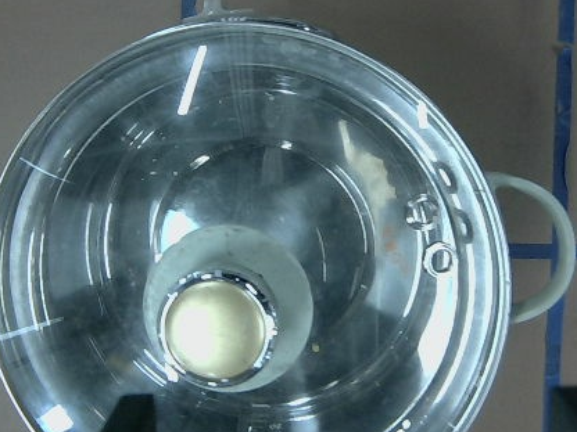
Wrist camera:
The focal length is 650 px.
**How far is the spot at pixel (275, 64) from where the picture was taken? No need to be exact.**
12 inches

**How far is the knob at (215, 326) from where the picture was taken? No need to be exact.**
9 inches

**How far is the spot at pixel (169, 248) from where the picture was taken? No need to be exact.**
11 inches

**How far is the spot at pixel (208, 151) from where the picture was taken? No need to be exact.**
15 inches

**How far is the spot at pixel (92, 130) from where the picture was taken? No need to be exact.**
12 inches

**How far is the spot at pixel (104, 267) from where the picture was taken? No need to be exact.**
14 inches

